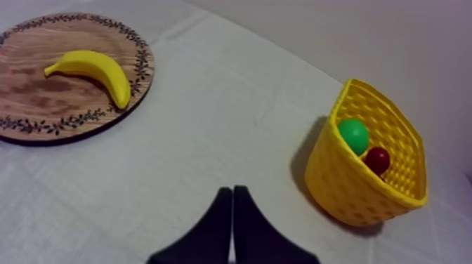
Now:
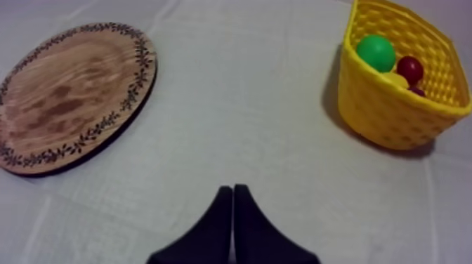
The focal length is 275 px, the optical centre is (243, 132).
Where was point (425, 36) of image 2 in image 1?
[399, 130]
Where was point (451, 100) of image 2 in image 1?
[407, 191]
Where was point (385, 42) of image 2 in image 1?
[363, 127]
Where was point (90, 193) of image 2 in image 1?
[55, 177]
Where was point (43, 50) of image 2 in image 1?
[49, 21]
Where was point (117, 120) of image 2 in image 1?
[101, 118]
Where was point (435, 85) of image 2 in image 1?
[396, 175]
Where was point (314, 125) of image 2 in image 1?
[278, 183]
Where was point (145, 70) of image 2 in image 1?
[140, 81]
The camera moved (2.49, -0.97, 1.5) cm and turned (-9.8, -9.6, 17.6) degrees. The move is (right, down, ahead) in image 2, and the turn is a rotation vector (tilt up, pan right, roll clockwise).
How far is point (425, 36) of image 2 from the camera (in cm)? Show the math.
In image 1: (399, 130)
Lens distortion: too large to triangulate
Depth by eye: about 34.3 cm
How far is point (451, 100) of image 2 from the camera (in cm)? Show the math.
In image 1: (407, 191)
Lens distortion: too large to triangulate
Depth by eye: about 28.3 cm
